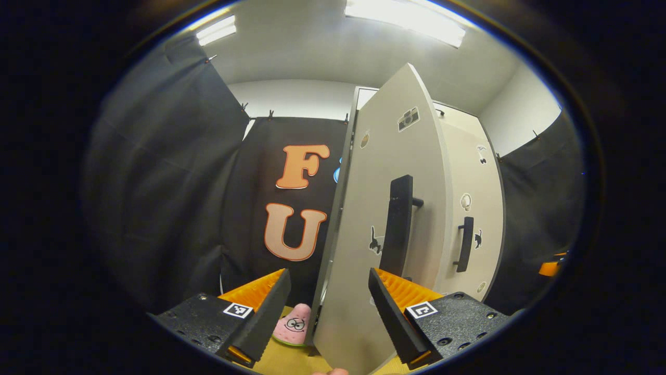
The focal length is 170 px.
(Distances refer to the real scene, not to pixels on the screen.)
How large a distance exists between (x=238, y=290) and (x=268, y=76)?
2.316m

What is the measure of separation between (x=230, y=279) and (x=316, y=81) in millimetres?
2131

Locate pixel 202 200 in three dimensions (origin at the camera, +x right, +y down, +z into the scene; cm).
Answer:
(-59.2, 5.4, 59.1)

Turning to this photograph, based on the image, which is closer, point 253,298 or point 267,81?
point 253,298

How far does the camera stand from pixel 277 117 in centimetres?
101.8

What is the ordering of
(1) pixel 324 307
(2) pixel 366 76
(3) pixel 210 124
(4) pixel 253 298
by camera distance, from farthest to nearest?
(2) pixel 366 76
(3) pixel 210 124
(1) pixel 324 307
(4) pixel 253 298

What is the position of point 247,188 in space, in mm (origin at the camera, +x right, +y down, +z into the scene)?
(-458, -10, 823)

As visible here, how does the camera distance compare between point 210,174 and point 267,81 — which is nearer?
point 210,174

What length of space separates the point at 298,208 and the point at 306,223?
0.093 meters

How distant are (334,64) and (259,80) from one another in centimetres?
100.6

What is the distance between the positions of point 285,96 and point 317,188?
4.237 ft

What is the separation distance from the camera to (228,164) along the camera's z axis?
0.775m

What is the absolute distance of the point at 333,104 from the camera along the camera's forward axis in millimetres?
1364

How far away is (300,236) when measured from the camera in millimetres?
772

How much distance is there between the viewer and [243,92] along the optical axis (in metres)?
1.465

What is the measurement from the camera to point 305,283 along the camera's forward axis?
0.720 meters

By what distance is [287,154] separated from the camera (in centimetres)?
91.1

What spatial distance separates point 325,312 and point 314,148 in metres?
0.864

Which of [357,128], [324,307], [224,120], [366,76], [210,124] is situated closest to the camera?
[324,307]

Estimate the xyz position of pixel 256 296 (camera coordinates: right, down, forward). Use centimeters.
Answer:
(-5.1, 8.1, 8.3)

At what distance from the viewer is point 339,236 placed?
0.338 m

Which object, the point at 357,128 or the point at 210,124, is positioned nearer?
the point at 357,128

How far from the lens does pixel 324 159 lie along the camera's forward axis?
89.0 cm
